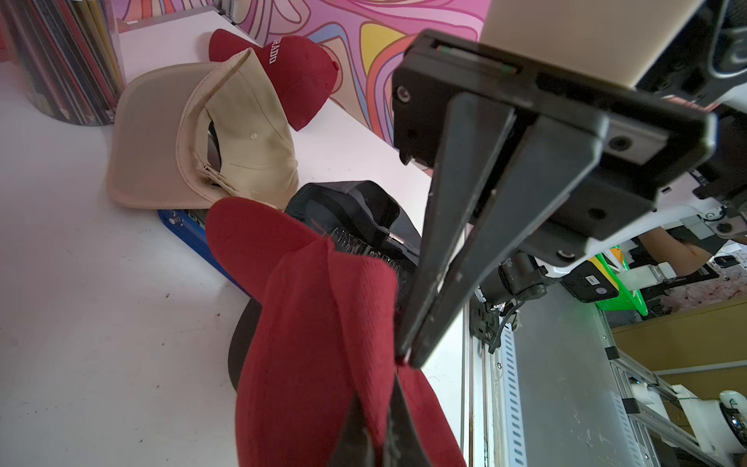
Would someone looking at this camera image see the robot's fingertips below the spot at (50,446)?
no
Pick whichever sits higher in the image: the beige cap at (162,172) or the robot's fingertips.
the beige cap at (162,172)
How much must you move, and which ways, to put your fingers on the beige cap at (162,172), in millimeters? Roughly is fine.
left by 240 millimeters / up by 9 millimeters / forward by 228 millimeters
